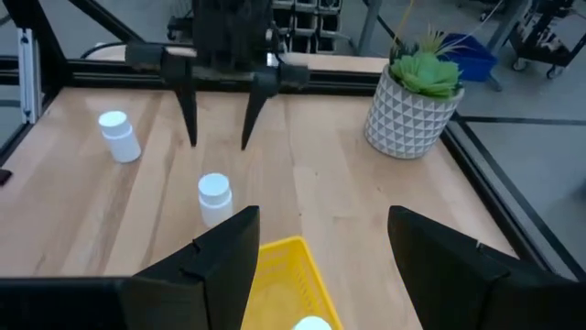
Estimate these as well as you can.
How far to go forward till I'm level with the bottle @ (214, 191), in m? About 0.213 m.
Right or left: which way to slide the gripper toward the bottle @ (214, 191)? Left.
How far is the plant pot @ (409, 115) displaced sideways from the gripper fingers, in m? Right by 0.165 m.
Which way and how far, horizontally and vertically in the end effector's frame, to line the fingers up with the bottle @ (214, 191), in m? Left by 0.103 m / down by 0.089 m.
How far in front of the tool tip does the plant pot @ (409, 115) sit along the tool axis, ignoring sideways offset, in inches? About 14.0 in.
